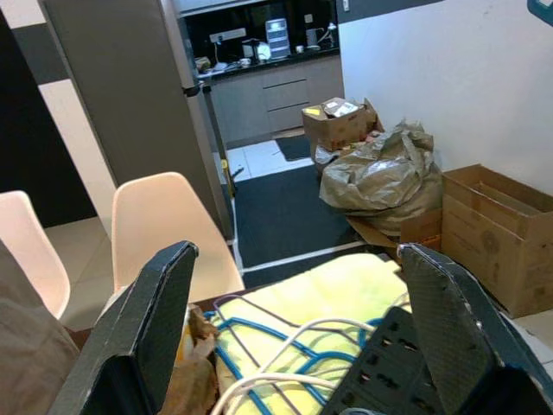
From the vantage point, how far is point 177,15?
1.537m

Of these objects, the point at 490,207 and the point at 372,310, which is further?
the point at 490,207

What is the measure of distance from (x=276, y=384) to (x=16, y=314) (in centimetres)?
24.5

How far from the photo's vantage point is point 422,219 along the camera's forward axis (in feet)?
4.508

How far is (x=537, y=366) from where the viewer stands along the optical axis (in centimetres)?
6.3

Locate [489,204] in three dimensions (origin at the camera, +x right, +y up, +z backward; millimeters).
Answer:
(680, 3, -1122)

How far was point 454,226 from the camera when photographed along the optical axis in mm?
1305

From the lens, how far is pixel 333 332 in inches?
14.64

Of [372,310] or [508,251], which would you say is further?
[508,251]

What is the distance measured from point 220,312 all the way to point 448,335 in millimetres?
389

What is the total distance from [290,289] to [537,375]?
40.4 cm

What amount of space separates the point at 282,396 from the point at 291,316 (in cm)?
10.1

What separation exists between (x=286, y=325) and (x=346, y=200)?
1145 millimetres

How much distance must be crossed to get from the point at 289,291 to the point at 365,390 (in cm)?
19.3

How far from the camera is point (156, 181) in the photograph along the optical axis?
99.6cm

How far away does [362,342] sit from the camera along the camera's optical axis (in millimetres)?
354

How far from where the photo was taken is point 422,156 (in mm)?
1460

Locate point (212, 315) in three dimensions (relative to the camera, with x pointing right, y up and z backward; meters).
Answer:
(-0.081, -0.137, -0.439)

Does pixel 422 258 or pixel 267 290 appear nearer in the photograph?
pixel 422 258

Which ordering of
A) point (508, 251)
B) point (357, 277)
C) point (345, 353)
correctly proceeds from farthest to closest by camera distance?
point (508, 251), point (357, 277), point (345, 353)

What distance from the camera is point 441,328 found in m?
0.084

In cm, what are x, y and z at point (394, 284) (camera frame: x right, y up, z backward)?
(14.3, -9.6, -43.1)

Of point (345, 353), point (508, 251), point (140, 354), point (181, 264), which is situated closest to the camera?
point (140, 354)
